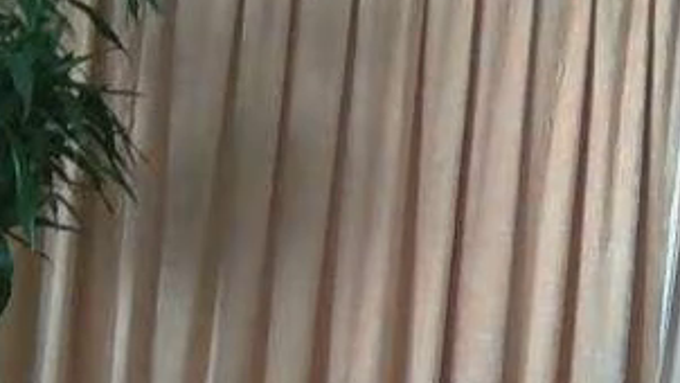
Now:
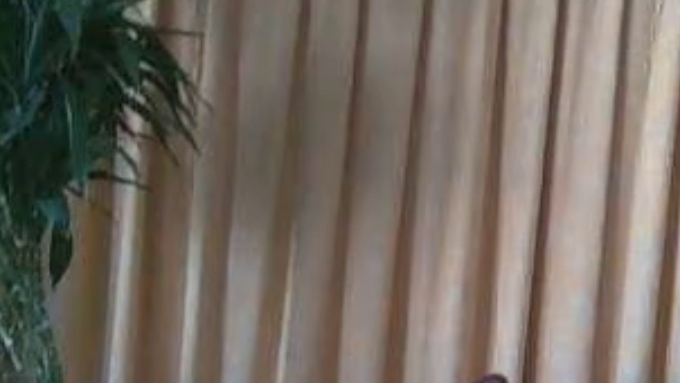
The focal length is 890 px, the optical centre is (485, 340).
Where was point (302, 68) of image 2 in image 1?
[231, 121]
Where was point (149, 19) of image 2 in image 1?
[88, 76]
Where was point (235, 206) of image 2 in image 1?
[164, 248]
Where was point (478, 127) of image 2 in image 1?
[395, 178]
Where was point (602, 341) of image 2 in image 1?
[510, 375]
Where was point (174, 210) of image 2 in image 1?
[105, 252]
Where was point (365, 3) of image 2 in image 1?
[291, 62]
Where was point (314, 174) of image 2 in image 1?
[241, 220]
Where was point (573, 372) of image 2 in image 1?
out of view
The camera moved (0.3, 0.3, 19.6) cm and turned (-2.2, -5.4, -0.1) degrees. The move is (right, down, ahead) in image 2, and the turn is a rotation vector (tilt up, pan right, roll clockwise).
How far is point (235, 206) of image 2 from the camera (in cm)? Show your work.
Match in image 1: (164, 248)
Lens distortion: small
Corrected for the turn = (164, 248) rotated by (2.2, 5.4, 0.1) degrees = (255, 216)
Disparity in x = 255 - 235 = 20 px
Pixels from centre = 255 - 485 = -230 px
Depth = (focal length * move right - pixels from centre * move ahead) / disparity = (890 * 0.3 - (-230) * 19.6) / 20 = (267 - (-4508)) / 20 = 4775 / 20 = 238.8 cm
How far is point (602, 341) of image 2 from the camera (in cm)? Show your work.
Match in image 1: (510, 375)
Lens distortion: small
Corrected for the turn = (510, 375) rotated by (2.2, 5.4, 0.1) degrees = (594, 341)
Disparity in x = 594 - 602 = -8 px, too small to triangulate
Depth by eye ~ 237.1 cm
